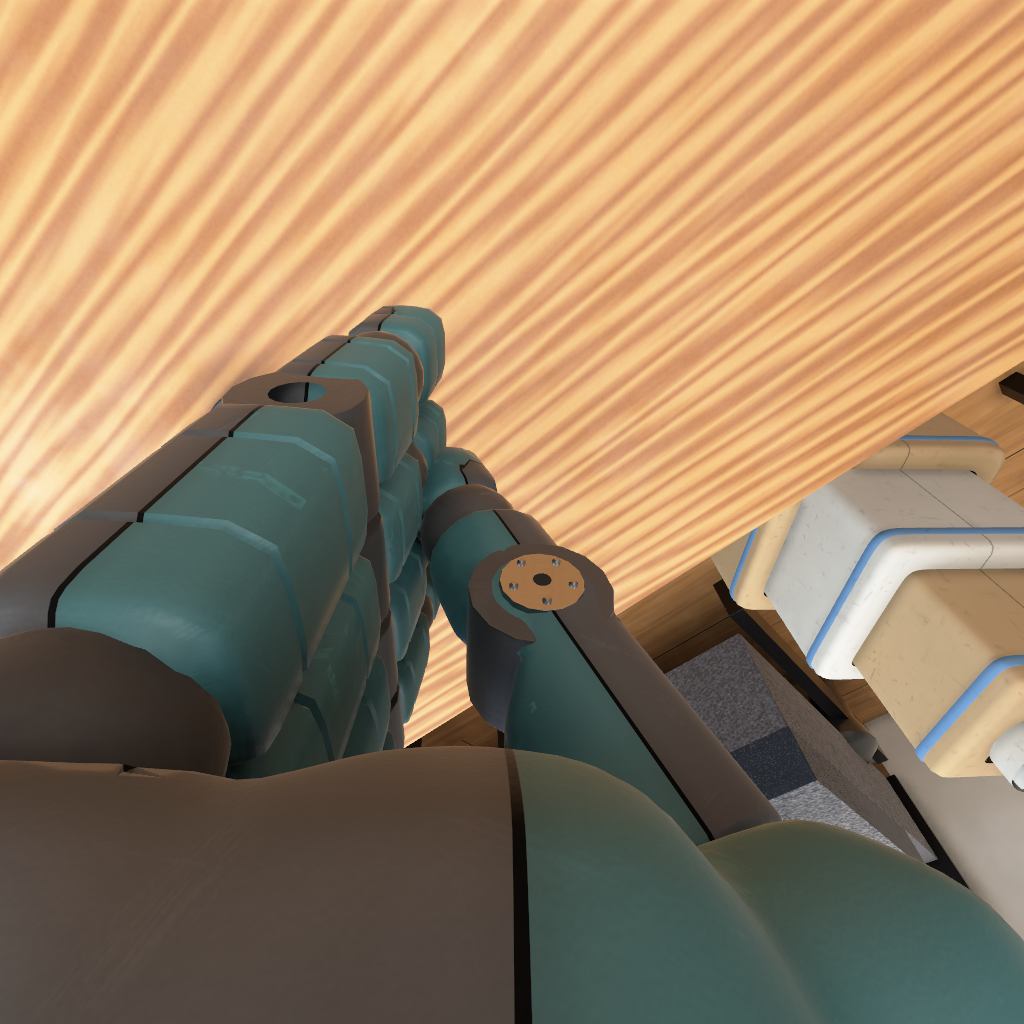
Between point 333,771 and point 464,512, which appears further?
point 464,512

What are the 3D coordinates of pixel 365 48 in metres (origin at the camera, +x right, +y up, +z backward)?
(-0.068, 0.215, -0.246)

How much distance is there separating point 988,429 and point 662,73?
1521mm

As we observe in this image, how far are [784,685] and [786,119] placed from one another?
144.2 centimetres

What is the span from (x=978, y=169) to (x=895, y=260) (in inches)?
2.09

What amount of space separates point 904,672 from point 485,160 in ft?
2.415

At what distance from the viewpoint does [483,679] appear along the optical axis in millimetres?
114

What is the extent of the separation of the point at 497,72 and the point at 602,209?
8.1 cm

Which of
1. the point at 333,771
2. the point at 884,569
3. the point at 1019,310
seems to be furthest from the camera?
the point at 884,569

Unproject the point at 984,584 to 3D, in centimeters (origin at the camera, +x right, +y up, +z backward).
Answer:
(56.4, -8.7, -63.2)

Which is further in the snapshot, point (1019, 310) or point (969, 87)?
point (1019, 310)

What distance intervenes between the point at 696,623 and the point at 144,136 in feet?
5.509

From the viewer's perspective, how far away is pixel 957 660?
0.585 m

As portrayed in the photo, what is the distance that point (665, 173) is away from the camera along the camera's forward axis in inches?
11.13

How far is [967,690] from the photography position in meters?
0.571

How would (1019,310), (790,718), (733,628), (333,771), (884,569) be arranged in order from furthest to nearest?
(733,628) > (790,718) > (884,569) > (1019,310) > (333,771)

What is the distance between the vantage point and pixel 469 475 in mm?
156

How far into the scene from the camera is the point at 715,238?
0.994 ft

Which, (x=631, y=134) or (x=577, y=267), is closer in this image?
(x=631, y=134)

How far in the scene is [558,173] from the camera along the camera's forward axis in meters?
0.279

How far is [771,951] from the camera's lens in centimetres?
3.3

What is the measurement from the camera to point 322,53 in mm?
246

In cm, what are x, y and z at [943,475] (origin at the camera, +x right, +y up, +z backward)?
(62.7, 5.3, -76.9)
